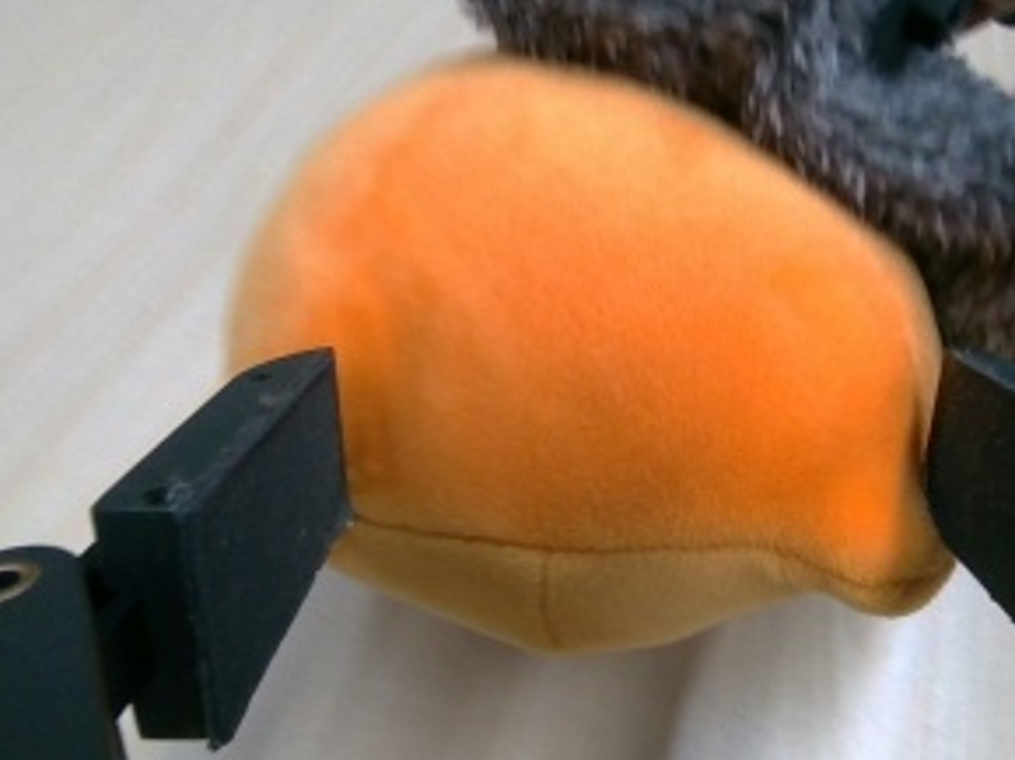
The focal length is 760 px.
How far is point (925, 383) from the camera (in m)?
0.092
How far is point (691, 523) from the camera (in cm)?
10.6
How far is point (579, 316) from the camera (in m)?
0.089
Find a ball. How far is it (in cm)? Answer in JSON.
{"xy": [596, 355], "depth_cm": 8.9}
